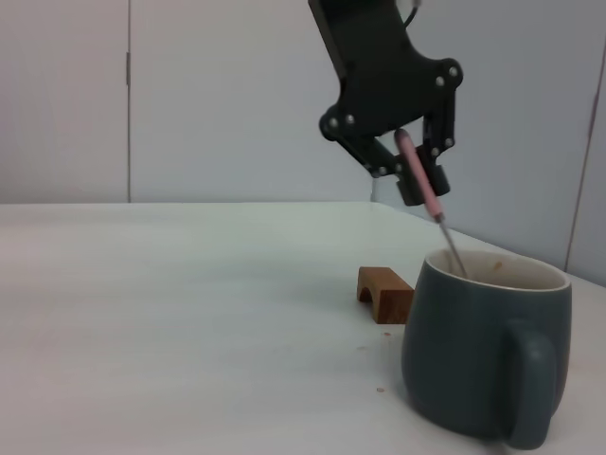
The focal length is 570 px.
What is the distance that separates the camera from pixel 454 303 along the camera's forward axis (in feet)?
1.00

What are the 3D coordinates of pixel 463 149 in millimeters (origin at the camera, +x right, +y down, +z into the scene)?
(214, -110, 799)

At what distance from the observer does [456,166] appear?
2.668 ft

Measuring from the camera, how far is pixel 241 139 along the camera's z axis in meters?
0.88

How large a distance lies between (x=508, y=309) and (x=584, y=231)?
0.41 meters

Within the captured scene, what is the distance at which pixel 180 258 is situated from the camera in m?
0.59

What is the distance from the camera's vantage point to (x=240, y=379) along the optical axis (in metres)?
0.35

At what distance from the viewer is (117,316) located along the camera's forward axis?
0.43m

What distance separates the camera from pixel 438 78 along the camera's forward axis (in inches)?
13.02

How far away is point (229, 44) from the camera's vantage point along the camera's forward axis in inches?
32.64

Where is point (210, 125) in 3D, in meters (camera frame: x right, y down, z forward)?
(-0.147, -0.153, 0.852)

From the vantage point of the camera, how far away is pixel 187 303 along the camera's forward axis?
1.535 feet

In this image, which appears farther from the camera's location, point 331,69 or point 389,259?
point 331,69

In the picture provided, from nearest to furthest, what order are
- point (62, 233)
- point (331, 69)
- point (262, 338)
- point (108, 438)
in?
point (108, 438)
point (262, 338)
point (62, 233)
point (331, 69)

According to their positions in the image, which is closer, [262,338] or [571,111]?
[262,338]

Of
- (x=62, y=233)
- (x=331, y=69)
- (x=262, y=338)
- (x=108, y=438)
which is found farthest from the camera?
(x=331, y=69)

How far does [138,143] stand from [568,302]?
65.9 cm

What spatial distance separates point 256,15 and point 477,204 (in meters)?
0.41

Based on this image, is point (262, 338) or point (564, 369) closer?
point (564, 369)

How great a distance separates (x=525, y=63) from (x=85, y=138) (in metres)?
0.58

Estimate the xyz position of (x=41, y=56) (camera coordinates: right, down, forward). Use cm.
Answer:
(-34.5, -22.2, 74.6)

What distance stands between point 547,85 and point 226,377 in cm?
52.4

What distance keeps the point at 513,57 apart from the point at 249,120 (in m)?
0.38
